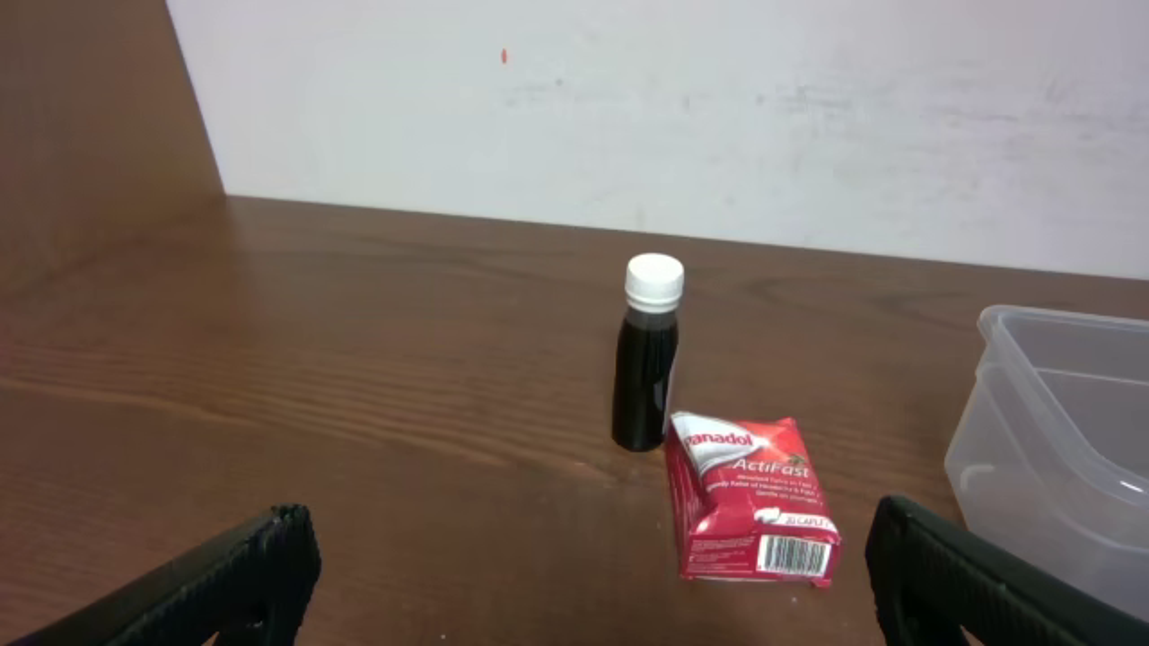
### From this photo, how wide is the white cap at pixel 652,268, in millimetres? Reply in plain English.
Edge to edge, the white cap at pixel 652,268 spans 29 millimeters.

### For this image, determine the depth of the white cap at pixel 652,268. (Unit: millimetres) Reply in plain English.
The white cap at pixel 652,268 appears at a camera distance of 302 millimeters.

